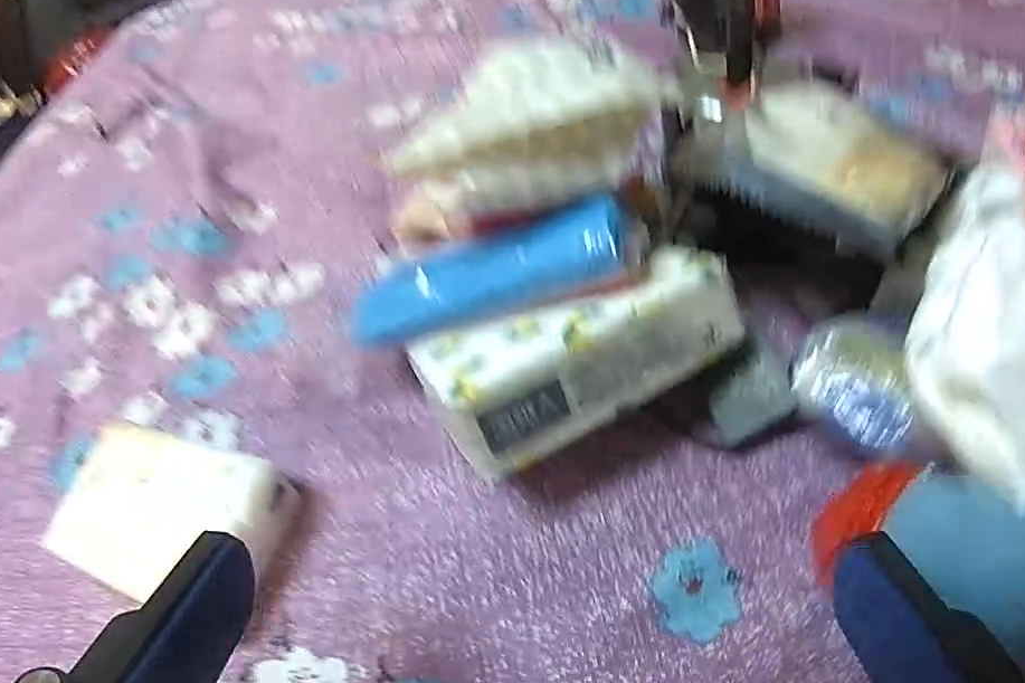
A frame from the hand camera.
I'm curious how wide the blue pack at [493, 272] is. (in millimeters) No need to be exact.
21 mm.
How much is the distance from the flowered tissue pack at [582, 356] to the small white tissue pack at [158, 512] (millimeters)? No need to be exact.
118 mm.
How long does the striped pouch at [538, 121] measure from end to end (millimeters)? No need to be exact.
71 mm.
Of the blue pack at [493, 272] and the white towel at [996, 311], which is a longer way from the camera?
The blue pack.
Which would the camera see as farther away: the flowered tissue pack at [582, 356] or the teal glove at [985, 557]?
The flowered tissue pack.
